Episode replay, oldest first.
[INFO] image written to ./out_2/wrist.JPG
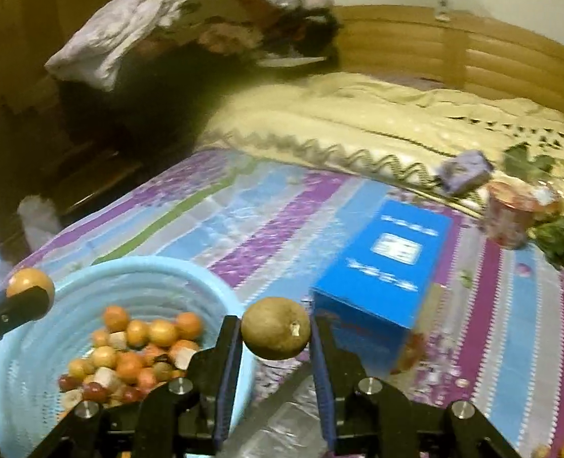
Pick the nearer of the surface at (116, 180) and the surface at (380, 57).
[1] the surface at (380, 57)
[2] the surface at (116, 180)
2
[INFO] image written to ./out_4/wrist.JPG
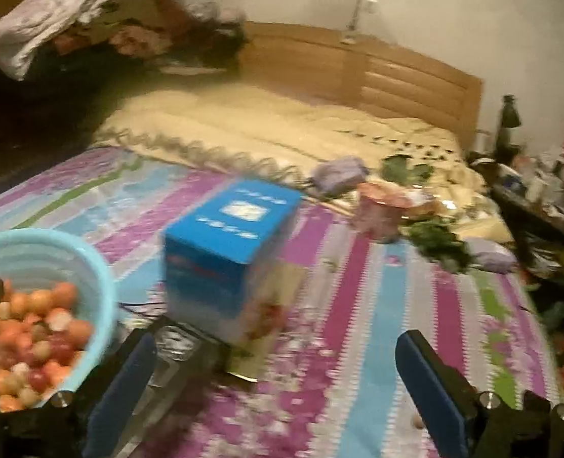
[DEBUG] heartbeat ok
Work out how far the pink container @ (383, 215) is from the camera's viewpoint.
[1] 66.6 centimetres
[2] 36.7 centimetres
1
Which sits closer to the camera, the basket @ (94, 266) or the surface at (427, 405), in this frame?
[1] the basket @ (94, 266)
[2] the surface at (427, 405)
2
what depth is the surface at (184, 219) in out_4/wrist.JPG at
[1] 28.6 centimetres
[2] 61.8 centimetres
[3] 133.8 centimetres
1
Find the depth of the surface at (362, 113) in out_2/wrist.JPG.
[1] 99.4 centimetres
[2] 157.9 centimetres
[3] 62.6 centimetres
1
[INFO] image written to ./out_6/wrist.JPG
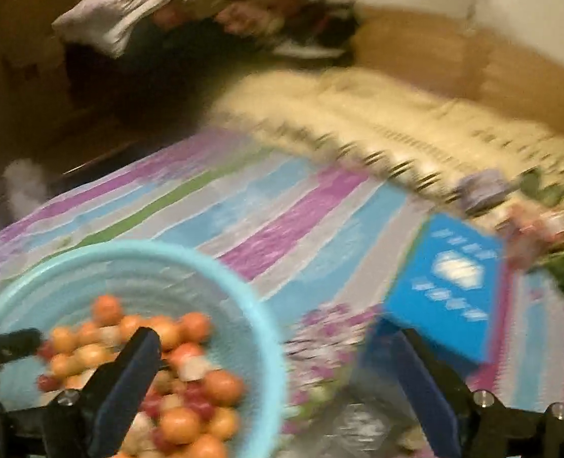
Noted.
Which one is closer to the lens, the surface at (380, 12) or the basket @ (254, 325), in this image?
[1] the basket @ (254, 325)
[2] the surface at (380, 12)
1
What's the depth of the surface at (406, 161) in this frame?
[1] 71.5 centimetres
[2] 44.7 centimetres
1
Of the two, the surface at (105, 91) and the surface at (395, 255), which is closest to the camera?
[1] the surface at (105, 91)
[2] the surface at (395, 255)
2
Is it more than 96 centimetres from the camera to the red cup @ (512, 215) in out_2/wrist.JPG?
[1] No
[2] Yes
1
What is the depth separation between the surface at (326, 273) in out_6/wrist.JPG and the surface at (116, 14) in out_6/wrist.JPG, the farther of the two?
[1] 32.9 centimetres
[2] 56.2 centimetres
1
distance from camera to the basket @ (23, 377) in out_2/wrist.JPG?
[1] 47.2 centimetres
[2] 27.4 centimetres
2
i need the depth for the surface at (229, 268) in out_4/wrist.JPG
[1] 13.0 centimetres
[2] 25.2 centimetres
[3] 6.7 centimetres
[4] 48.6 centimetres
2
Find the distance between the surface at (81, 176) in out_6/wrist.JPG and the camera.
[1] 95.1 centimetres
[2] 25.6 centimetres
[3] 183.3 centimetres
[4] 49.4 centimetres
1
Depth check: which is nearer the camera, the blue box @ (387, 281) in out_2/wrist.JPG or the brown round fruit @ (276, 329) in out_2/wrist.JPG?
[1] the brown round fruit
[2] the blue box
1
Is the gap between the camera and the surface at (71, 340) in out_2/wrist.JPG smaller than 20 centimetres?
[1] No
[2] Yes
1
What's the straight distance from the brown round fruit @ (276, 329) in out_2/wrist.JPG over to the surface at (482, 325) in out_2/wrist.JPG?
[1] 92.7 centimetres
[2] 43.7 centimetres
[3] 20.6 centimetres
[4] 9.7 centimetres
2
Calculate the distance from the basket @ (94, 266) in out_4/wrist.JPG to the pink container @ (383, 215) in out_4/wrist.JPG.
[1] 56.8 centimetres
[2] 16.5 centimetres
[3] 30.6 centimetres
1
